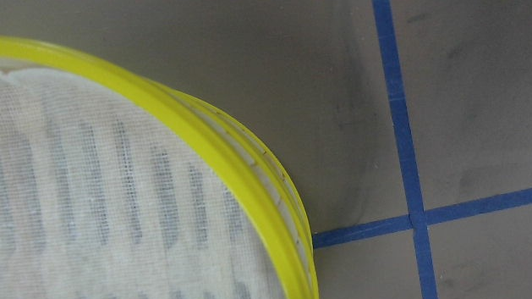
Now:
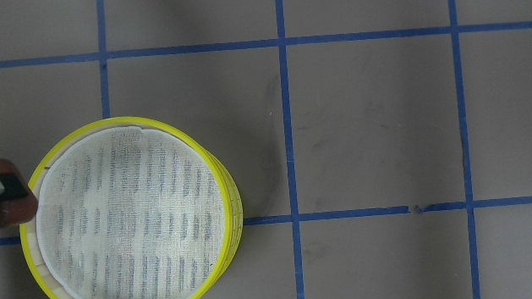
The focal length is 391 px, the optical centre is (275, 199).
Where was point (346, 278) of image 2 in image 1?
out of view
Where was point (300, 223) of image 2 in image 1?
[430, 228]
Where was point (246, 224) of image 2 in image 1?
[318, 247]
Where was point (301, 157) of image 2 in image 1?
[421, 86]
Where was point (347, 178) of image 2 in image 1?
[525, 119]
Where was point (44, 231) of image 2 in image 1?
out of view
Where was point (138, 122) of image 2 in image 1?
out of view
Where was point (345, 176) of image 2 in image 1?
[521, 116]
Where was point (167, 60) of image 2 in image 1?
out of view
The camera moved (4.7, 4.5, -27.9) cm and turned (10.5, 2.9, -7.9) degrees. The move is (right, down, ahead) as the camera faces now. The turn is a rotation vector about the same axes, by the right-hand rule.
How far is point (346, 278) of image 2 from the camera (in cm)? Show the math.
In image 1: out of view, so can't triangulate
Depth ≈ 52.6 cm
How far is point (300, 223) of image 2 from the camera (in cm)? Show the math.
In image 1: (430, 228)
Lens distortion: small
Corrected for the turn = (430, 228) rotated by (-10.5, -2.9, 7.9) degrees = (402, 321)
Shift in x = 402 − 300 = 102 px
Pixels from centre = 402 − 275 = 127 px
Depth = (focal length × move right − pixels from centre × move ahead) ÷ shift = (391 × 4.7 − 127 × (-27.9)) ÷ 102 = (1837.7 − (-3543.3)) ÷ 102 = 5381 ÷ 102 = 52.8 cm
